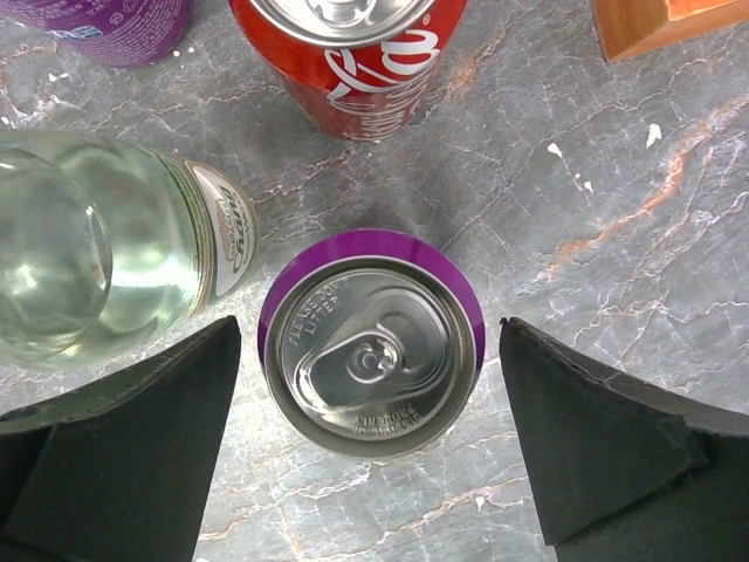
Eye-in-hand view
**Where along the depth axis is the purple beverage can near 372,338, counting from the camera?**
11.3 cm.

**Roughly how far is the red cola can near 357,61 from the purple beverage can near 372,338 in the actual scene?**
6.8 cm.

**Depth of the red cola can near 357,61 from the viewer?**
11.2 cm.

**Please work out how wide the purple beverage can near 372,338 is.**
5.8 cm.

